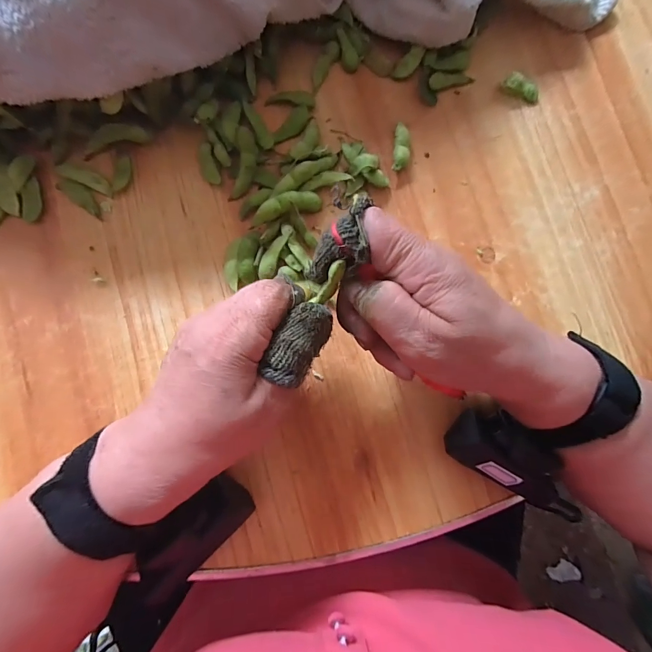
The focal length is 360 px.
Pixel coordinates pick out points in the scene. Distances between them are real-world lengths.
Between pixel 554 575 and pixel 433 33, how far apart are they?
1258 mm

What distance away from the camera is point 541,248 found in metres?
0.28

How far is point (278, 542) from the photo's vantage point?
23.8cm

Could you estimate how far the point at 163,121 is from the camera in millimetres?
260

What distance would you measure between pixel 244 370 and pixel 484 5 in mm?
367

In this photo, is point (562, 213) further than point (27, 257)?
Yes

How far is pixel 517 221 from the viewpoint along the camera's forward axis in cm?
28.4

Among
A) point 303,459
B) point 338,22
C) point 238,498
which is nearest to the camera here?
point 238,498

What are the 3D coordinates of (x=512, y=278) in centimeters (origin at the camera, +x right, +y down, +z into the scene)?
(14.4, -3.7, 27.8)

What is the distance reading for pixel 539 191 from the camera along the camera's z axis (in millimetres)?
289

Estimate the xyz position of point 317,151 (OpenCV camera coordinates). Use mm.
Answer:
(-7, -129, 266)

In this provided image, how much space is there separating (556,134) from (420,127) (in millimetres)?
117

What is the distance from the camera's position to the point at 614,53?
31.3cm

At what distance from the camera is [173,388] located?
0.17 metres

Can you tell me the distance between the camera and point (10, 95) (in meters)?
0.20

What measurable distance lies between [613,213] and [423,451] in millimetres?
249

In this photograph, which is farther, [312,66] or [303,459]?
[312,66]

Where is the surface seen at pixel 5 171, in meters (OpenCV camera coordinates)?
(-0.216, -0.104, 0.242)

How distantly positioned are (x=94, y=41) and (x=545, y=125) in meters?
0.33

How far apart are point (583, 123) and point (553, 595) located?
46.67 inches

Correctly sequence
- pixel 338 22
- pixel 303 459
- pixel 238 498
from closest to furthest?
pixel 238 498
pixel 303 459
pixel 338 22

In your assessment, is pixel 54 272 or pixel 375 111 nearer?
pixel 54 272

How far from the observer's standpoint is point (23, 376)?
0.24 metres
